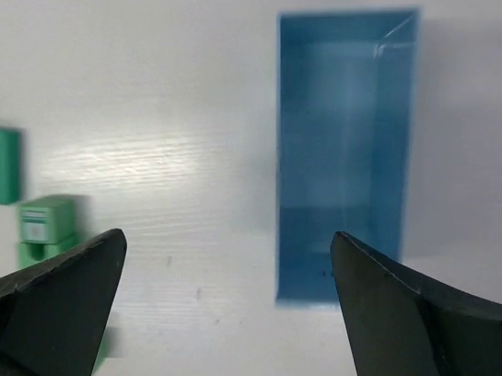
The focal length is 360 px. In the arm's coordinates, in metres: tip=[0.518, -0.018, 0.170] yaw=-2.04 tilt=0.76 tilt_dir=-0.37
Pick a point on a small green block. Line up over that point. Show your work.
Small green block: at (32, 254)
Spot straight below the gripper: (250, 195)
Gap right in the image ≈ -0.171 m
Gap up in the image ≈ -0.047 m
Image right, in the arm's axes = (cos(yaw), sin(yaw)) = (cos(-2.04), sin(-2.04)) = (-0.452, -0.892)
Image up, in the arm's axes = (-sin(yaw), cos(yaw)) = (0.892, -0.452)
Move = gap right · image right + gap up · image up = -0.171 · (-0.452, -0.892) + (-0.047) · (0.892, -0.452) = (0.035, 0.174) m
Target = tip + move = (0.518, -0.018) + (0.035, 0.174) = (0.553, 0.156) m
Distance to move = √(0.035² + 0.174²) = 0.177 m
Lined up to begin with (within 0.02 m)? 0.177 ≥ 0.02, so no
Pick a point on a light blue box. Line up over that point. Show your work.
Light blue box: at (347, 62)
Spot straight below the gripper: (250, 195)
Gap right in the image ≈ 0.071 m
Gap up in the image ≈ 0.101 m
Image right, in the arm's axes = (cos(yaw), sin(yaw)) = (cos(-2.04), sin(-2.04)) = (-0.452, -0.892)
Image up, in the arm's axes = (-sin(yaw), cos(yaw)) = (0.892, -0.452)
Move = gap right · image right + gap up · image up = 0.071 · (-0.452, -0.892) + 0.101 · (0.892, -0.452) = (0.058, -0.109) m
Target = tip + move = (0.518, -0.018) + (0.058, -0.109) = (0.576, -0.127) m
Distance to move = √(0.058² + (-0.109)²) = 0.123 m
Lined up to begin with (within 0.02 m)? 0.123 ≥ 0.02, so no
